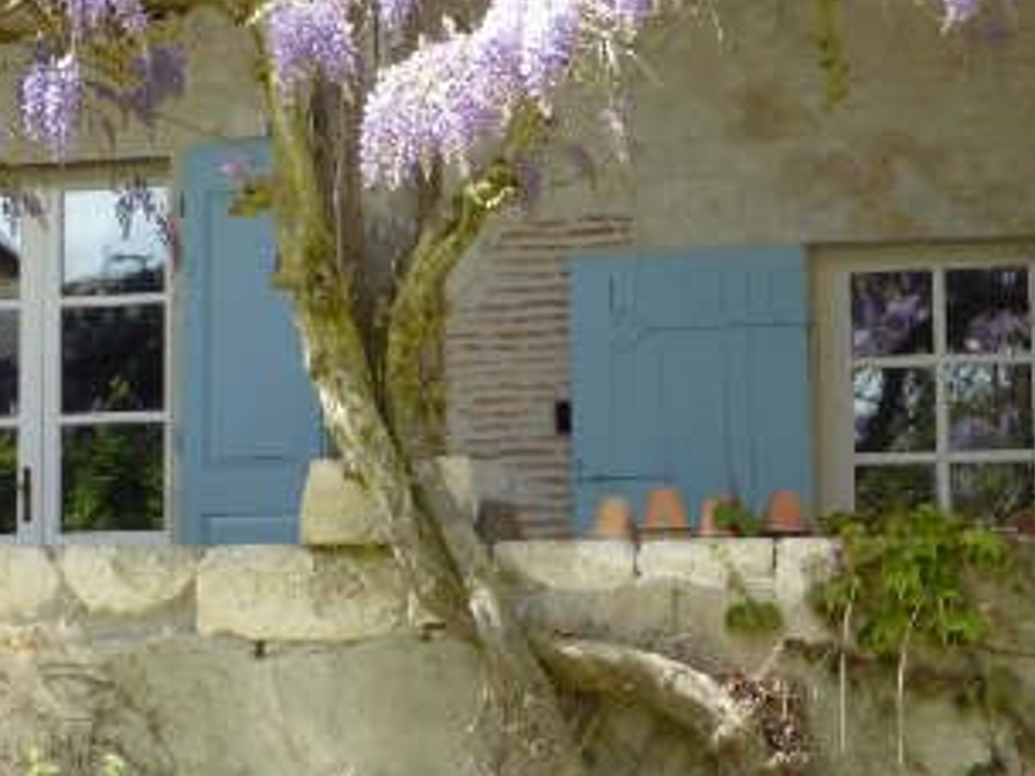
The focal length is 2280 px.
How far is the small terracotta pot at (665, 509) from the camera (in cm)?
517.2
